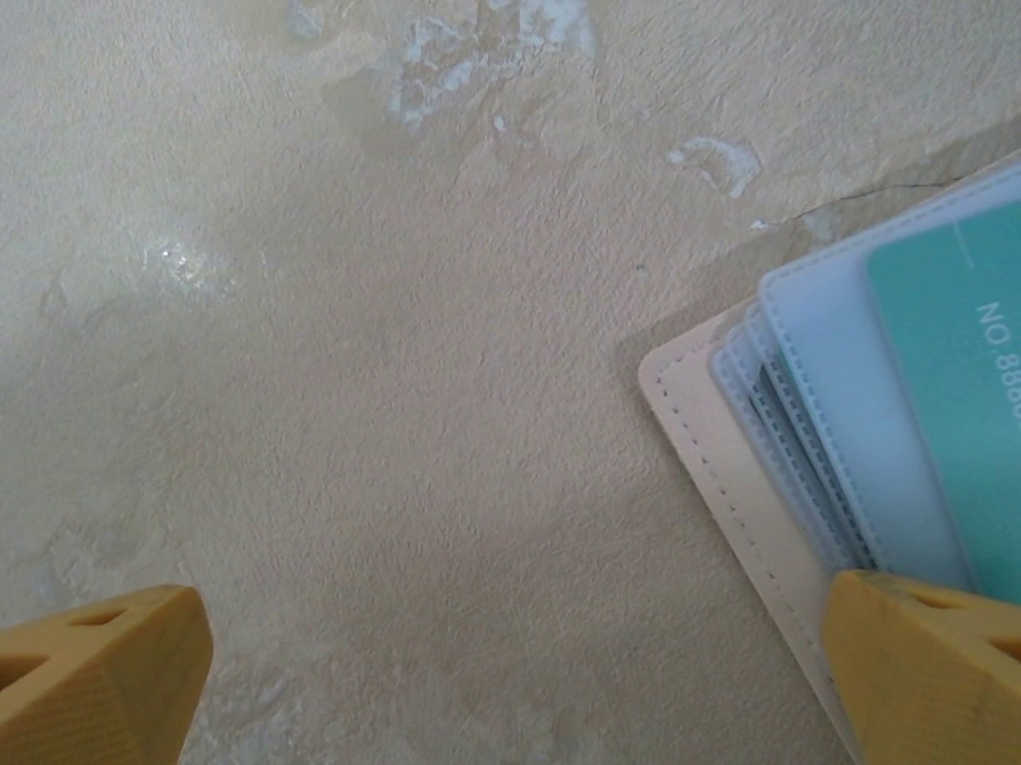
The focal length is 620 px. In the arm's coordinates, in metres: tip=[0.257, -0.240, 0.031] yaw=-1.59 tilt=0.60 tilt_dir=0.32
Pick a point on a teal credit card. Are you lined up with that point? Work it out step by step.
Teal credit card: at (945, 282)
Going straight down, the gripper lands at: (530, 582)
Gap right in the picture ≈ 0.062 m
Gap up in the picture ≈ 0.047 m
Picture right, in the arm's axes = (cos(yaw), sin(yaw)) = (cos(-1.59), sin(-1.59)) = (-0.019, -1.000)
Picture up, in the arm's axes = (-sin(yaw), cos(yaw)) = (1.000, -0.019)
Move = gap right · picture right + gap up · picture up = 0.062 · (-0.019, -1.000) + 0.047 · (1.000, -0.019) = (0.046, -0.063) m
New position = tip + move = (0.257, -0.240) + (0.046, -0.063) = (0.303, -0.303) m
Distance to move = √(0.046² + (-0.063)²) = 0.078 m
Lined up (within 0.02 m)? 0.078 ≥ 0.02, so no
